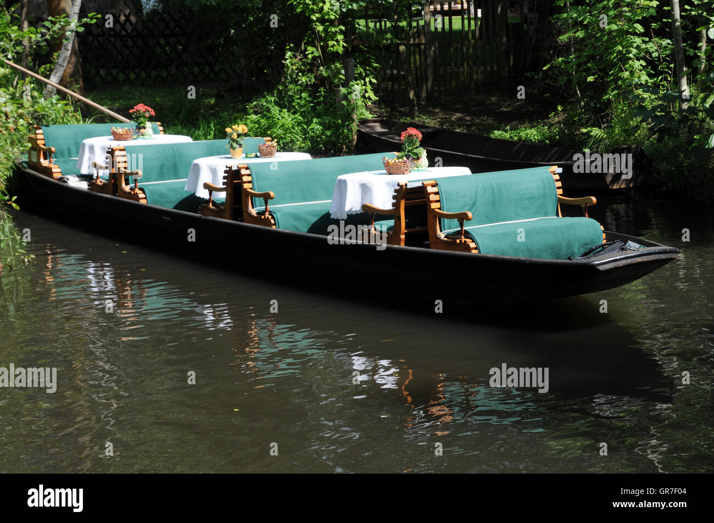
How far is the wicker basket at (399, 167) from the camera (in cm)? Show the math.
Opposite edges: (383, 165), (411, 167)
Real size ≈ 24.8 cm
Size in the image = √((411 − 383)² + (167 − 165)²) = 28 px
Focal length ≈ 840 px
Distance from the camera = focal length × real size ÷ size in the image = 840 × 24.8 ÷ 28 = 744.0 cm
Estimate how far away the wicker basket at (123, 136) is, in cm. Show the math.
Opposite edges: (111, 135), (133, 135)
Real size ≈ 29.1 cm
Size in the image = 133 − 111 = 22 px
Distance from the camera = focal length × real size ÷ size in the image = 840 × 29.1 ÷ 22 = 1111.1 cm
